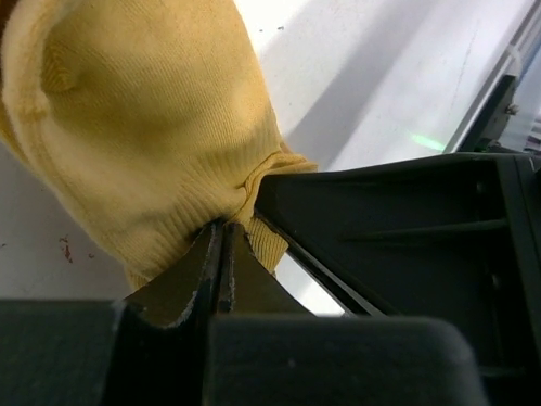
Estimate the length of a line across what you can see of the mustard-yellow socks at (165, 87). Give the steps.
True span ≈ 6.9 cm
Opposite edges: (18, 160), (251, 45)
Apparent span = sqrt((251 - 18)^2 + (160 - 45)^2) = 260 px
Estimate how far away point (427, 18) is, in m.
0.229
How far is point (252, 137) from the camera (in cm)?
13.5
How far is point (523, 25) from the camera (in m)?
0.386
